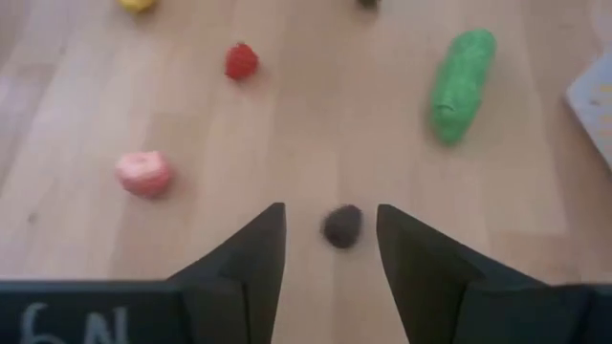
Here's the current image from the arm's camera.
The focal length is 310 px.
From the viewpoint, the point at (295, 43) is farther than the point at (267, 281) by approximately 6.9 inches.
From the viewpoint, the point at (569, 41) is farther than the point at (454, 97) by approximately 1.5 inches.
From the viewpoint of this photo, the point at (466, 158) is 8.2 inches away.
